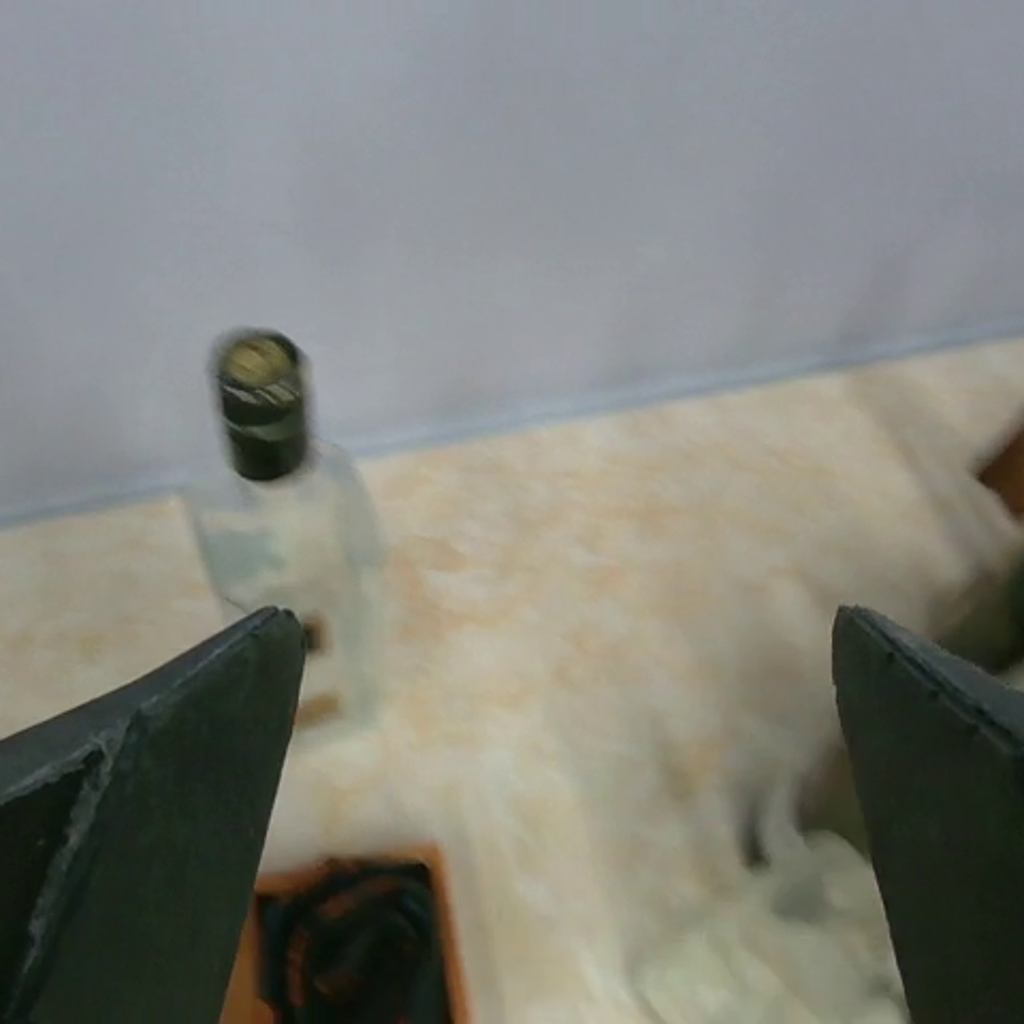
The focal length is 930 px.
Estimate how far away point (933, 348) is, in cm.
75.5
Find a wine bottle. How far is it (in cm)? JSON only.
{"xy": [280, 513], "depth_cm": 33.1}
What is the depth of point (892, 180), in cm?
59.4
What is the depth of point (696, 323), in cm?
64.7
